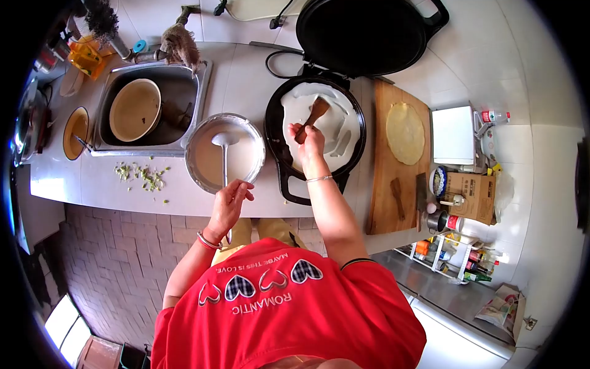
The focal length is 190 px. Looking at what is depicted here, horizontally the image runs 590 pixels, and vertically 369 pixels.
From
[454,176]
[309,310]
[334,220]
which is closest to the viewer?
[309,310]

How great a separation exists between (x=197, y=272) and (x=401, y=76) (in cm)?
101.2

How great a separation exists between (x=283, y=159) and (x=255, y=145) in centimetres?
9.3

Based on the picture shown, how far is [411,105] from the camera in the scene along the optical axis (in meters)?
0.748

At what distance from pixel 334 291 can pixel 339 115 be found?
537 mm

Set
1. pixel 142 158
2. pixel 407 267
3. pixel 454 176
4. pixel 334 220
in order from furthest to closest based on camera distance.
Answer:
pixel 407 267
pixel 454 176
pixel 142 158
pixel 334 220

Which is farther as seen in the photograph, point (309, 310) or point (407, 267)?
point (407, 267)

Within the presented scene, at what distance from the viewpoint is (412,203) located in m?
0.795

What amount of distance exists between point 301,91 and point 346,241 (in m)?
0.455

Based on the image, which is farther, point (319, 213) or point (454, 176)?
point (454, 176)

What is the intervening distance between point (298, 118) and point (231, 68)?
0.966 feet

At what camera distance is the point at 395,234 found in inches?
48.03

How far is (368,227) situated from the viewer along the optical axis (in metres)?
0.729

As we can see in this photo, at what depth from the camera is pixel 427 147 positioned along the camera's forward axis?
0.817 meters

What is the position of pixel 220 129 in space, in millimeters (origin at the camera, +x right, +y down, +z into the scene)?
(-215, -159, 502)

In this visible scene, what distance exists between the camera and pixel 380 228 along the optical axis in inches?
29.49

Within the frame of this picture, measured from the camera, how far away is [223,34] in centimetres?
45.9

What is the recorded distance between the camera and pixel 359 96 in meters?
0.678

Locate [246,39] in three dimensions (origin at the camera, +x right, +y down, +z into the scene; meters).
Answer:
(-0.170, -0.498, 0.497)

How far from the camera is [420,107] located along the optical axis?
30.48 inches

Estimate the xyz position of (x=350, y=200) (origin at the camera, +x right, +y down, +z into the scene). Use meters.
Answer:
(0.212, 0.061, 0.709)

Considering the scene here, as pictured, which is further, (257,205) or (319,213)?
(257,205)

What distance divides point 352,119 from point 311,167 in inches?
11.74
